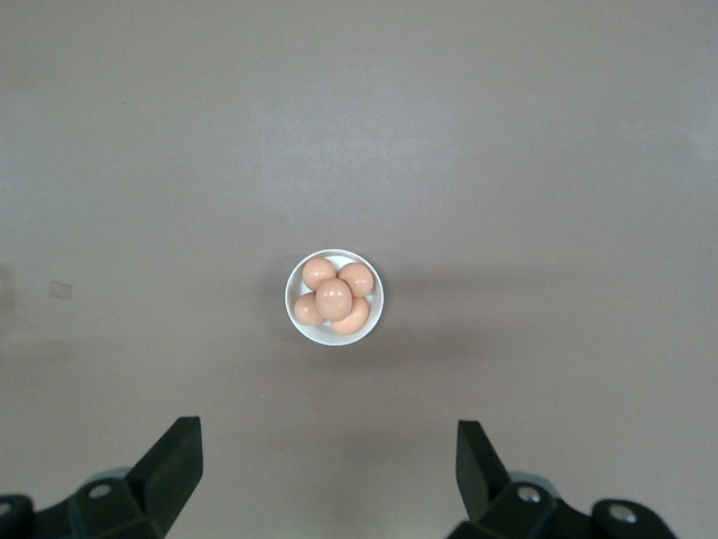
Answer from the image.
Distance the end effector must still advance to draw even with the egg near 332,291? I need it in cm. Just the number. 35.2
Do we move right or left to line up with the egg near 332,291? left
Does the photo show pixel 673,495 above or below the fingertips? below
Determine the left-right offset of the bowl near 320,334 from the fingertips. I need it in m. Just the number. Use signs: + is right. -0.037
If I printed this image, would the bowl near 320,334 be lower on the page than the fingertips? no
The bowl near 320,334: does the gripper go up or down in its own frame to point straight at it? down
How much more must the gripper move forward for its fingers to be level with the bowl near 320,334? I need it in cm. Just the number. 37.1
